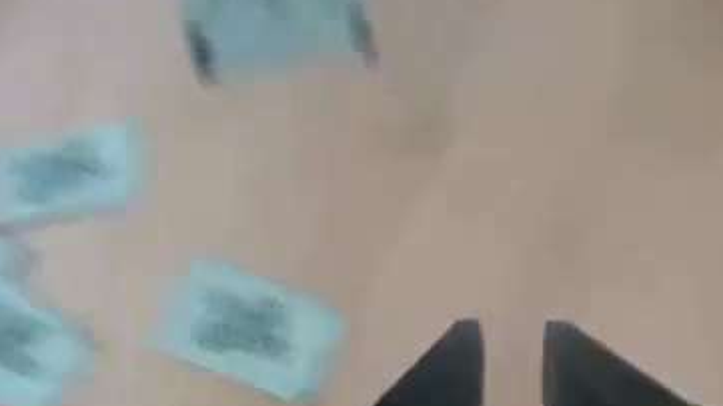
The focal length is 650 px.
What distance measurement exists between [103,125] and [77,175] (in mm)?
22

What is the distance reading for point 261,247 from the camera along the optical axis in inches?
9.36

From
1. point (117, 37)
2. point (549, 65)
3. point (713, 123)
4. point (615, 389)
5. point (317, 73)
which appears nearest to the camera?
point (615, 389)

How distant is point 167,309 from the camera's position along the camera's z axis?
0.239 metres

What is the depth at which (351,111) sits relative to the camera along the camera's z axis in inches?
9.66

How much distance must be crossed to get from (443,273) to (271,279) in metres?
0.061

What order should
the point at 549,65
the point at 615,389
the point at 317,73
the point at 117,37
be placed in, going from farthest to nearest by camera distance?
1. the point at 117,37
2. the point at 317,73
3. the point at 549,65
4. the point at 615,389

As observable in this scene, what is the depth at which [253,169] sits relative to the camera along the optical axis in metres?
0.248

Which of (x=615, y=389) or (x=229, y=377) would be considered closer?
(x=615, y=389)

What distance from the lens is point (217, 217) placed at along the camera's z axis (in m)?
0.245

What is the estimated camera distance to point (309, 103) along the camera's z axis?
0.250 m

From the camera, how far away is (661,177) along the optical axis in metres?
0.212

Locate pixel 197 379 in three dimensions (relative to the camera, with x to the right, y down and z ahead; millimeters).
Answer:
(-56, 61, 229)

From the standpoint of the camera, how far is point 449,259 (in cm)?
22.1

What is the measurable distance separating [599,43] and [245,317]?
0.160m

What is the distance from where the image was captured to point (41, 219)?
26.1 cm

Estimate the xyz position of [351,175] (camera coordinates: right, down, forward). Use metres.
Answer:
(-0.003, -0.010, 0.238)

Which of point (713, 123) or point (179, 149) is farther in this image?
point (179, 149)

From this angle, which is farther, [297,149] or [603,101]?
[297,149]

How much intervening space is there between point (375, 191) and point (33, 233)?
0.131 metres

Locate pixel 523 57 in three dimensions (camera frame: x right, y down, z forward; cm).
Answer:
(5.9, -5.3, 23.6)

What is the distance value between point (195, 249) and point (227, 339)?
36 mm

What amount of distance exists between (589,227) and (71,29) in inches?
8.70
